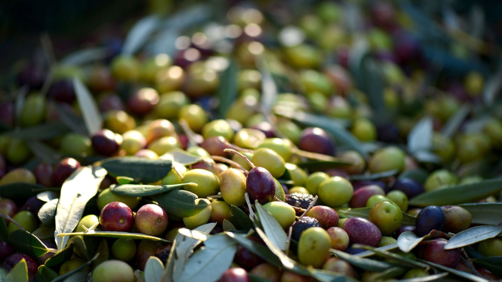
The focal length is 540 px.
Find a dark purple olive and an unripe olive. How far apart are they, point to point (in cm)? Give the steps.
Dark purple olive: at (260, 185), depth ≈ 24.8 cm
Unripe olive: at (115, 198), depth ≈ 26.4 cm
Gap across the image ≈ 7.1 cm
Depth gap = 26.4 − 24.8 = 1.6 cm
Distance = √(gap across the image² + depth gap²) = √(7.1² + 1.6²) = 7.3 cm
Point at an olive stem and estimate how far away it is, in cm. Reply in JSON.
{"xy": [230, 162], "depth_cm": 27.5}
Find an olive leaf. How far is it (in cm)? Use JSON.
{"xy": [114, 235], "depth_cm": 24.1}
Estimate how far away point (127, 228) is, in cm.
24.9
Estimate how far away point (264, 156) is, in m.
0.272
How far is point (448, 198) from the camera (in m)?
0.287
